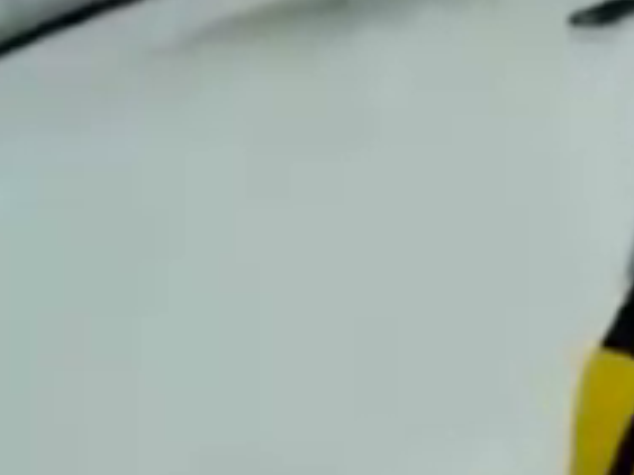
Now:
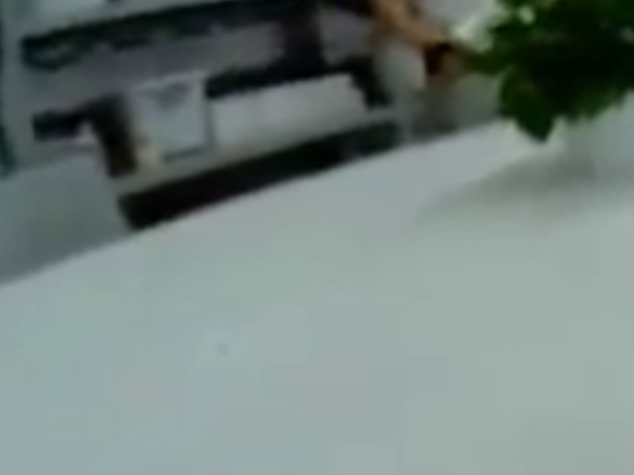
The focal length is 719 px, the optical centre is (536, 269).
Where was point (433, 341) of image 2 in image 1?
[55, 299]
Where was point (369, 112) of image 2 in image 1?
out of view
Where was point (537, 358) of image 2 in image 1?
[224, 328]
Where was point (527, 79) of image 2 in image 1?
out of view
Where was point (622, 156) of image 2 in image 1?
out of view
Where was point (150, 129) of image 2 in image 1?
out of view
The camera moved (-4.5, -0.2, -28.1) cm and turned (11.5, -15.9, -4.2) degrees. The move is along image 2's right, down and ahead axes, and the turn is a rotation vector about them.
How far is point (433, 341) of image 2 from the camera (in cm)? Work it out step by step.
In image 1: (55, 299)
Lens distortion: too large to triangulate
Depth: about 57.5 cm
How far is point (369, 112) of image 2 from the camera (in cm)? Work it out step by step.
In image 1: out of view, so can't triangulate
Depth: about 275.2 cm
